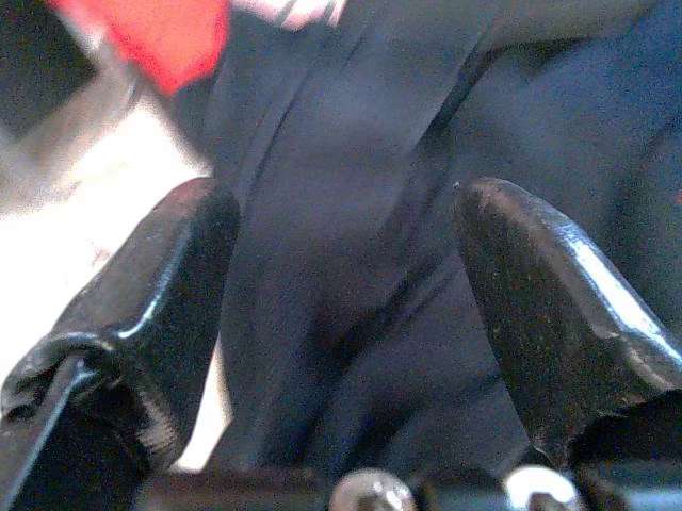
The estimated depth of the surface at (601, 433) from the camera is 5.9 cm.
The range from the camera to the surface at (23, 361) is 5.5 cm.
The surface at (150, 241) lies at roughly 6.8 cm from the camera.
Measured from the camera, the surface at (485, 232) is 8.5 cm away.
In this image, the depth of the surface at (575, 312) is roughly 6.1 cm.
